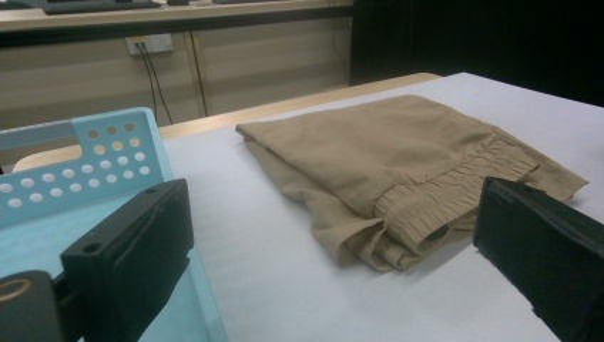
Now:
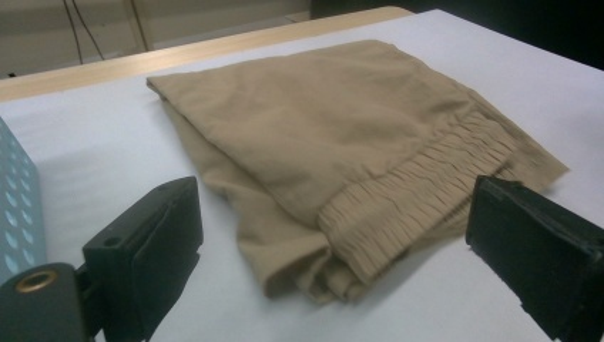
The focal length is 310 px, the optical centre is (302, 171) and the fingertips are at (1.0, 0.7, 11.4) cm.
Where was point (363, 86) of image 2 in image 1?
[403, 127]
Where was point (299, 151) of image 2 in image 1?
[358, 165]
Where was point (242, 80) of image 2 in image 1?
[307, 125]
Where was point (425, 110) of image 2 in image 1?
[455, 142]
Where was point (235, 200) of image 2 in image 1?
[311, 199]
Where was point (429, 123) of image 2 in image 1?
[460, 152]
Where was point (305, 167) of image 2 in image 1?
[364, 171]
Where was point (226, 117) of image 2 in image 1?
[298, 147]
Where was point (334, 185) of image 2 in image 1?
[386, 184]
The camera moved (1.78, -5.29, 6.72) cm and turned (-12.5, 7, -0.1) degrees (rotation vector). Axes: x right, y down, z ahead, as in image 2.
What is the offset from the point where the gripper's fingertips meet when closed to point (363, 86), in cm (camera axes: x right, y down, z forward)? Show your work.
Same point in image 1: (403, 127)
Lens distortion: small
With the camera's turn undone = (403, 127) rotated by (12.5, -7, 0.1) degrees = (367, 57)
Parallax in y = 57 − 86 = -29 px
Pixels from centre = 57 − 171 = -114 px
Depth = (focal length × move down − pixels from centre × move ahead) / parallax = (310 × (-5.29) − (-114) × 6.72) / (-29) = (-1639.9 − (-766.08)) / (-29) = -873.82 / (-29) = 30.1 cm
Right of the camera = (x − centre x) × depth / focal length = (363 − 302) × 30.1 / 310 = 5.9 cm
Down from the camera = (y − centre y) × depth / focal length = (86 − 171) × 30.1 / 310 = -8.3 cm
From the fingertips = (right, down, depth) − fingertips = (5.9, -8.3, 30.1) − (1.0, 0.7, 11.4) = (4.9, -9.0, 18.7) cm
Is that point where the fingertips would close? no
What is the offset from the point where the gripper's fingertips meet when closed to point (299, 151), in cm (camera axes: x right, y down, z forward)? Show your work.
Same point in image 1: (358, 165)
Lens distortion: small
With the camera's turn undone = (358, 165) rotated by (12.5, -7, 0.1) degrees = (321, 97)
Parallax in y = 97 − 151 = -54 px
Pixels from centre = 97 − 171 = -74 px
Depth = (focal length × move down − pixels from centre × move ahead) / parallax = (310 × (-5.29) − (-74) × 6.72) / (-54) = (-1639.9 − (-497.28)) / (-54) = -1142.62 / (-54) = 21.2 cm
Right of the camera = (x − centre x) × depth / focal length = (299 − 302) × 21.2 / 310 = -0.2 cm
Down from the camera = (y − centre y) × depth / focal length = (151 − 171) × 21.2 / 310 = -1.4 cm
From the fingertips = (right, down, depth) − fingertips = (-0.2, -1.4, 21.2) − (1.0, 0.7, 11.4) = (-1.2, -2.1, 9.8) cm
Is that point where the fingertips would close? no
